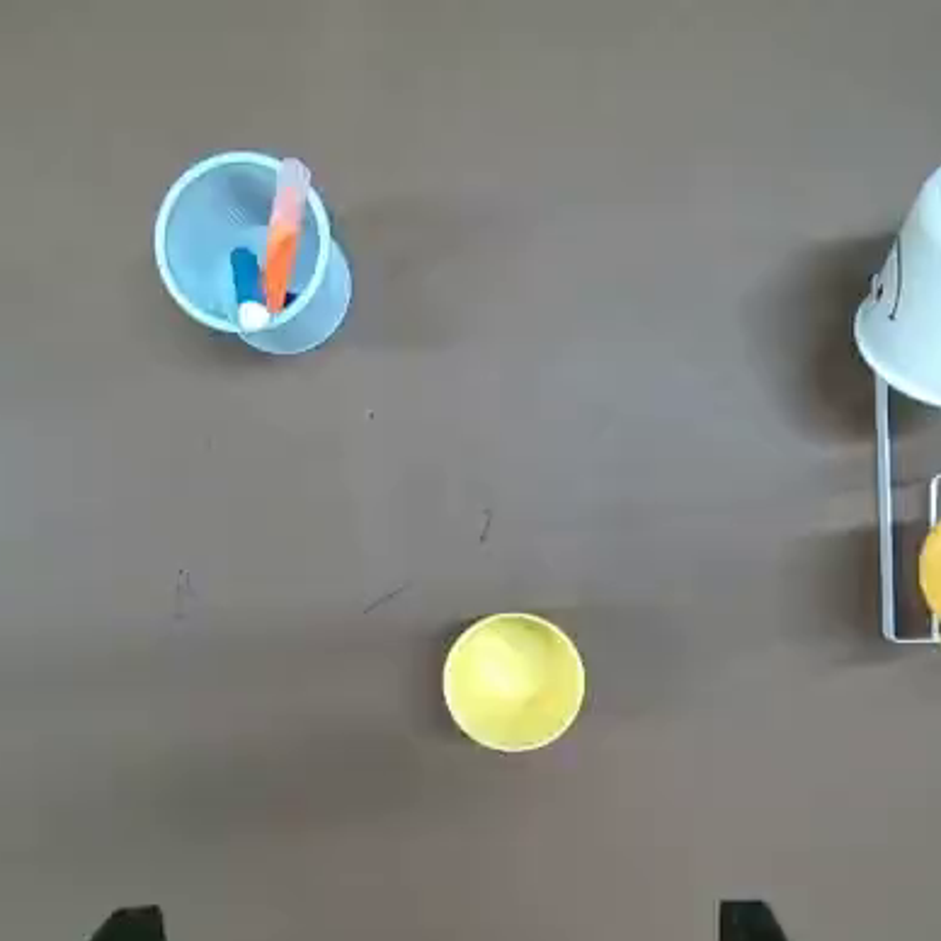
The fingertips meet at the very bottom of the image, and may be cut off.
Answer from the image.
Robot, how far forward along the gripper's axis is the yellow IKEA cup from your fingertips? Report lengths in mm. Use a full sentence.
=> The gripper's remaining advance to be level with the yellow IKEA cup is 403mm.
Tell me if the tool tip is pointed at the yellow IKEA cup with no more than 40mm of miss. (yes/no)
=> no
